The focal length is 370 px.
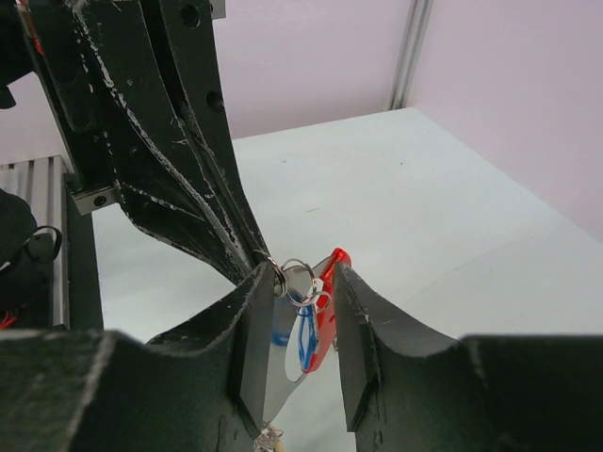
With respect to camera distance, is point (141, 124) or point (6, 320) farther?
point (6, 320)

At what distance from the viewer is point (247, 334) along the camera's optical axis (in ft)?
0.28

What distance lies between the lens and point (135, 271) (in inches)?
18.93

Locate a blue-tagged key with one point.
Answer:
(306, 340)

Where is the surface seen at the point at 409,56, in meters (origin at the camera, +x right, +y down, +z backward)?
(0.231, -0.382, -0.816)

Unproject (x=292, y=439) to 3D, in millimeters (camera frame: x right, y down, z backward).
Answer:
(-13, 200, -347)

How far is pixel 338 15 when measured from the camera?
2.325 ft

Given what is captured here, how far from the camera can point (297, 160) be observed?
68.8cm

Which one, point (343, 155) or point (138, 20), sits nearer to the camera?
point (138, 20)

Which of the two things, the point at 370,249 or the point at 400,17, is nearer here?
the point at 370,249

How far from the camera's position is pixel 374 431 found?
72 mm

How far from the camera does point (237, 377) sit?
70 mm

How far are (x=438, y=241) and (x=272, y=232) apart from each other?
250 millimetres

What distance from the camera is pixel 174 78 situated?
0.14 metres

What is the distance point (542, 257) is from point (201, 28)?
0.57m

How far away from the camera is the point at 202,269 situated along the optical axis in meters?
0.49

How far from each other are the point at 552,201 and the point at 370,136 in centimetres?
35.2

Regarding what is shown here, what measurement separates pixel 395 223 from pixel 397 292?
13.5 cm
